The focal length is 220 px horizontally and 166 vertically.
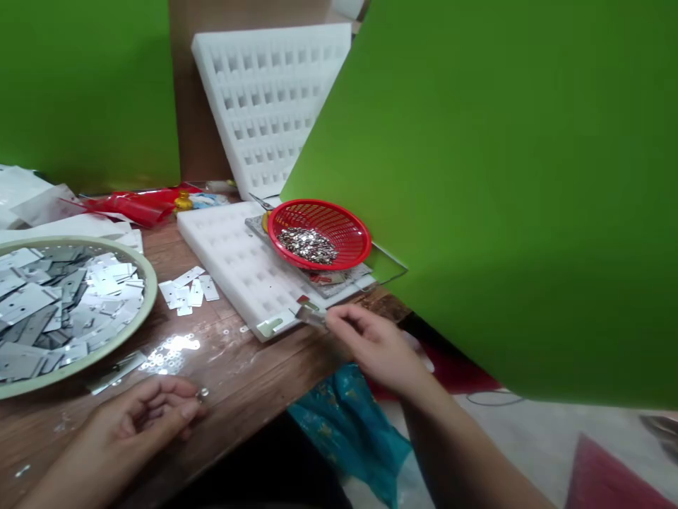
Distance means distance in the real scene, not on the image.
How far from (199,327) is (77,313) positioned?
156mm

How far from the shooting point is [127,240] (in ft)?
0.972

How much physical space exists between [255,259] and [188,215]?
7.09 inches

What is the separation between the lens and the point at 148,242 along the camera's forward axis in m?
0.342

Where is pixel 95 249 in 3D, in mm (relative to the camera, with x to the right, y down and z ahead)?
(-342, -10, 230)

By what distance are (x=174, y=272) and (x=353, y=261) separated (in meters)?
0.305

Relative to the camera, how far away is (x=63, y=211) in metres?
0.269

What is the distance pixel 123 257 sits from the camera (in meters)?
0.239

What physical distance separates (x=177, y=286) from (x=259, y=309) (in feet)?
0.516

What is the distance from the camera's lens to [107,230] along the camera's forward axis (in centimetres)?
27.5

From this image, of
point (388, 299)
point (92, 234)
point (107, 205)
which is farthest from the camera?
point (388, 299)

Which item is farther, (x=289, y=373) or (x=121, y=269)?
(x=289, y=373)

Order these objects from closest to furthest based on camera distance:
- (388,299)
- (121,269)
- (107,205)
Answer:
(121,269)
(107,205)
(388,299)

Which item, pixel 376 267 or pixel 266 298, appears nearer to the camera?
pixel 266 298

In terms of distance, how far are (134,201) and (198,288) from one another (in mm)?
259

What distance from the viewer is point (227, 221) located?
0.403 m

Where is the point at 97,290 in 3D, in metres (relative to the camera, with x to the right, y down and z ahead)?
(-0.292, 0.061, 0.199)

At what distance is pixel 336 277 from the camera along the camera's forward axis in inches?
15.32

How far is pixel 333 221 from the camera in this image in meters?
0.427

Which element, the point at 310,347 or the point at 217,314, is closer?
the point at 217,314

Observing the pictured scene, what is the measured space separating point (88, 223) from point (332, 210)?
0.422 metres

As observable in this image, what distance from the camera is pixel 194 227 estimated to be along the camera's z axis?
35.3 centimetres

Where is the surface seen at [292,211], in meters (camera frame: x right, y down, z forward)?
(-0.080, -0.103, 0.390)
